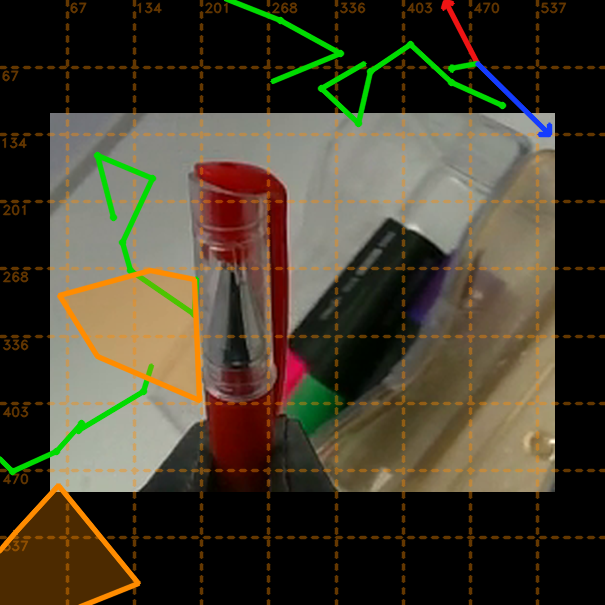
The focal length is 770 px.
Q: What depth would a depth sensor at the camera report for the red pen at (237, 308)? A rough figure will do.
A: Approximately 0.11 meters.
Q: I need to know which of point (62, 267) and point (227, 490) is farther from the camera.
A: Point (62, 267).
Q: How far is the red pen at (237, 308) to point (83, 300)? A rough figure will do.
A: Approximately 0.38 meters.
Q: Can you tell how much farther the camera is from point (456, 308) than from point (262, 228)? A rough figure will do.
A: Approximately 0.16 meters.
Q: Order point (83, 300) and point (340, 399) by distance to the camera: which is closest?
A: Point (340, 399).
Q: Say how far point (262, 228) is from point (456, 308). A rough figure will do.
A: Approximately 0.17 meters.
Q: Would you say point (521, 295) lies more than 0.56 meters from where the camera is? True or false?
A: False.
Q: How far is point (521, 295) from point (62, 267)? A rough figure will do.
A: Approximately 0.30 meters.
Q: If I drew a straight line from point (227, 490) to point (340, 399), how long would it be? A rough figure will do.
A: Approximately 0.19 meters.
